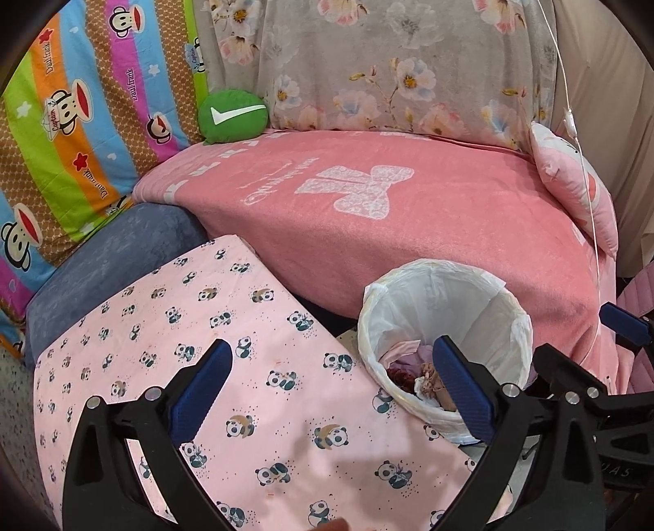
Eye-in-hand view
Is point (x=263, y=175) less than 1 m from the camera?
Yes.
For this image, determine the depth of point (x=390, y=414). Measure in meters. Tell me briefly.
I'd say 0.227 m.
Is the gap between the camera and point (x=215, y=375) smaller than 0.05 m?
No.
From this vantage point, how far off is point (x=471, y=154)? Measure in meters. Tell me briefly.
0.674 m, roughly.
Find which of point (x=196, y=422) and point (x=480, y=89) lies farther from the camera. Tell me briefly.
Point (x=480, y=89) lies farther out.
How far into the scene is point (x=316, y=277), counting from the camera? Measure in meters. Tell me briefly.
Roughly 0.519 m from the viewpoint.
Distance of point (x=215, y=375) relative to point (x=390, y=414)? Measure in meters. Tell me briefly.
About 0.206 m apart.
